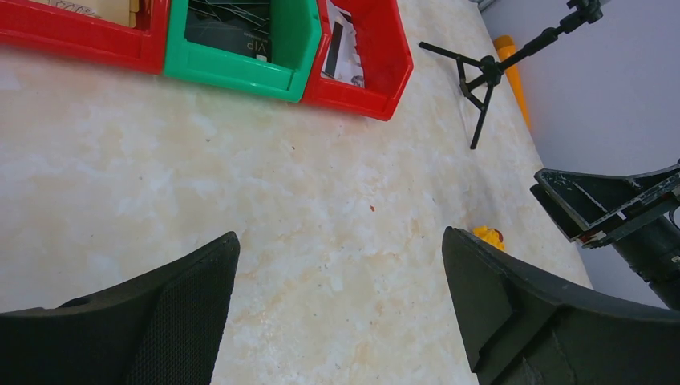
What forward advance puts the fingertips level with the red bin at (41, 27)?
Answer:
That'd be 14 centimetres.
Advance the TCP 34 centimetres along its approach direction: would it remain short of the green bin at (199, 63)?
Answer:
No
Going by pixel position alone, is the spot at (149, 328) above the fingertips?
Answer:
No.
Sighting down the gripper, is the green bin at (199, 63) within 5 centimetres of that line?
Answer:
No
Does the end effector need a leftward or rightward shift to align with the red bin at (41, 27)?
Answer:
Left, that's it.
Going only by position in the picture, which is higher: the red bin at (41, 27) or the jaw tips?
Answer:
The red bin at (41, 27) is higher in the picture.
